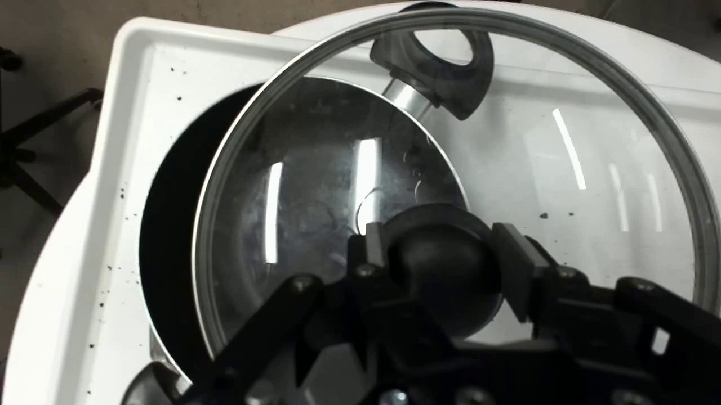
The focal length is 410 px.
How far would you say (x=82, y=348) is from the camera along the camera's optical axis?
45.5cm

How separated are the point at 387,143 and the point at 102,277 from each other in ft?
1.323

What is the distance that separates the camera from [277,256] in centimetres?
22.4

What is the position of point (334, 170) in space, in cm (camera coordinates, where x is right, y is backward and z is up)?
(-1.5, -21.9, 1.8)

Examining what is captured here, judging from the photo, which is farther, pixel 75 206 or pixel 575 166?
pixel 75 206

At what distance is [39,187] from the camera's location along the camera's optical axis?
1.273m

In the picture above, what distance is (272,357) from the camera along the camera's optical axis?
0.294 ft

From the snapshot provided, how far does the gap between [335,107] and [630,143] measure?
10.30 inches

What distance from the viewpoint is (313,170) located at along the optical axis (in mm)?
221

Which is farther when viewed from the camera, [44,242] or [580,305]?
[44,242]

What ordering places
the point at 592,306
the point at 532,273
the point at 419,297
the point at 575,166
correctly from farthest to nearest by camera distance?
the point at 575,166
the point at 419,297
the point at 532,273
the point at 592,306

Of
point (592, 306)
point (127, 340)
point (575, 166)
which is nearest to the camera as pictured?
point (592, 306)

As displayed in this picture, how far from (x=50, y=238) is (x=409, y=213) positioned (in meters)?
0.491

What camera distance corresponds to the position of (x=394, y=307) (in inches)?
3.98

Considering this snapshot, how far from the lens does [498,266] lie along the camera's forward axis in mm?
163

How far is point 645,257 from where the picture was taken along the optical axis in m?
0.332

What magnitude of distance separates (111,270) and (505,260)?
455mm

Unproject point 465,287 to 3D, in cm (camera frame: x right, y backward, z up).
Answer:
(3.9, -15.7, -3.2)

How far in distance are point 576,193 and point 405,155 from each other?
0.206 meters

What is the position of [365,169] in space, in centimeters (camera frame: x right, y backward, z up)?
(0.2, -21.7, 1.9)

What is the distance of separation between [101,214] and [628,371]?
496 mm

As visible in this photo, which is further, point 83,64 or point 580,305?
point 83,64

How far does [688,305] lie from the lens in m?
0.111
